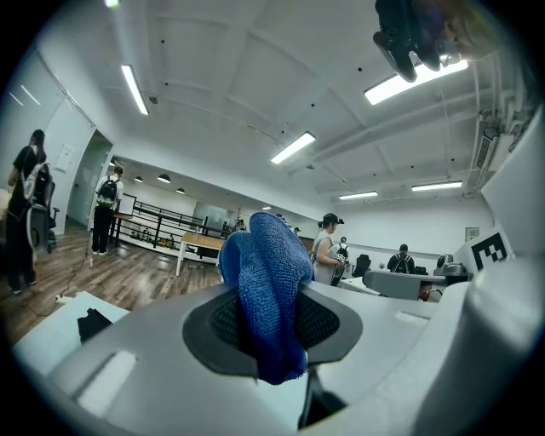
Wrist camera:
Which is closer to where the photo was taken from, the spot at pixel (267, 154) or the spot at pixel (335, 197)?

the spot at pixel (267, 154)

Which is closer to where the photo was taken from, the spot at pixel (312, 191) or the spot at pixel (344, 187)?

the spot at pixel (344, 187)

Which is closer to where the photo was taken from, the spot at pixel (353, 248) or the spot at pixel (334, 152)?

the spot at pixel (334, 152)

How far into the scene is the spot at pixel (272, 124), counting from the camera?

2.7 metres

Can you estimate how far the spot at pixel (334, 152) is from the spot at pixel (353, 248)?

3.8 metres

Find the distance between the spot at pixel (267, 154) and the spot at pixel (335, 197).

3.4 metres

